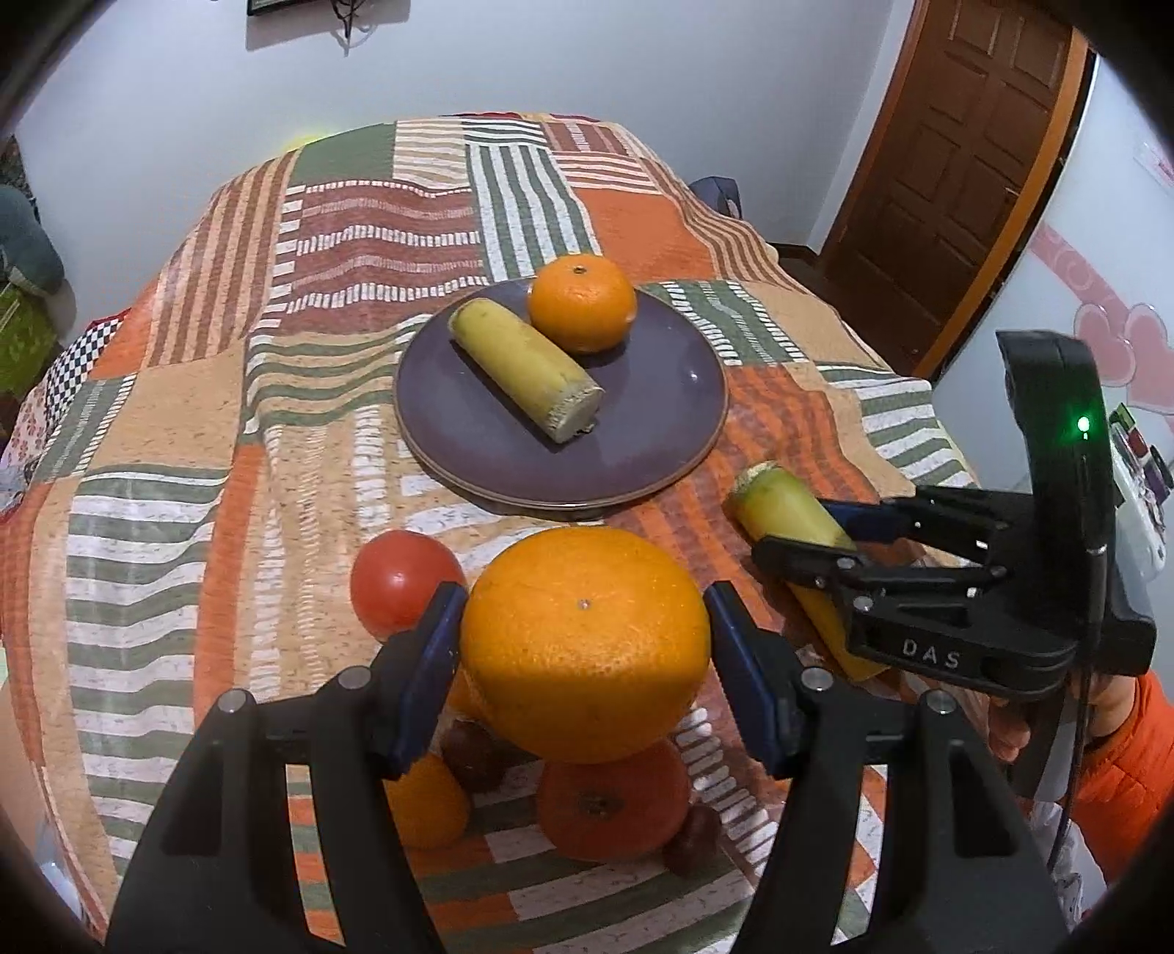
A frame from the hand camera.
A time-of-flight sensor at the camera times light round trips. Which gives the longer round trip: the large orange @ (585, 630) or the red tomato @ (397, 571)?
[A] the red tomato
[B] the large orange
A
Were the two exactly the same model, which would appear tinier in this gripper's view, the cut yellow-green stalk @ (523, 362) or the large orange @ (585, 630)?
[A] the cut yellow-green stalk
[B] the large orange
A
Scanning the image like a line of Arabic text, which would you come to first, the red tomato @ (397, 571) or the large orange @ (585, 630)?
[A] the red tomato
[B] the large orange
B
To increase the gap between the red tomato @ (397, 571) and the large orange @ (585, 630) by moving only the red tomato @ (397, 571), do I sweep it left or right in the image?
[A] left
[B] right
A
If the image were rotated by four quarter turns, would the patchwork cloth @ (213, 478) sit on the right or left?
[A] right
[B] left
B
